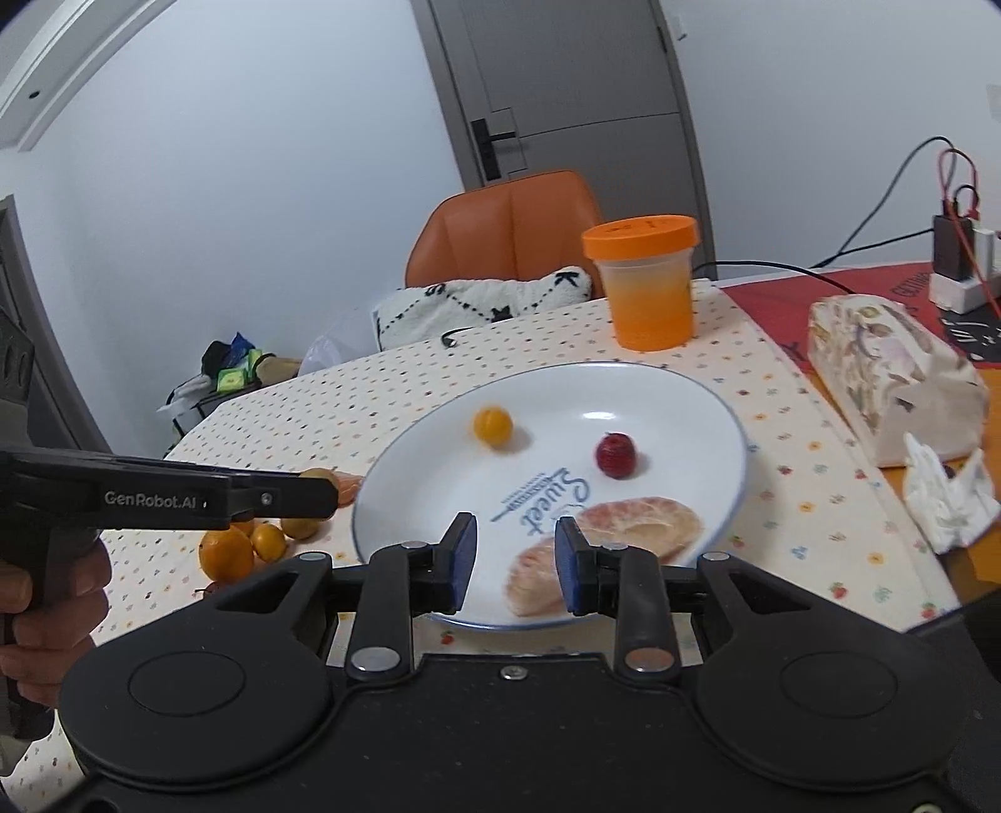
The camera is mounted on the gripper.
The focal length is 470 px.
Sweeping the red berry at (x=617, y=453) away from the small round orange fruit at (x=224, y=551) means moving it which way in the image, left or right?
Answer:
right
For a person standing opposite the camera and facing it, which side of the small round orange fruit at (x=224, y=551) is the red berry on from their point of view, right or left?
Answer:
left
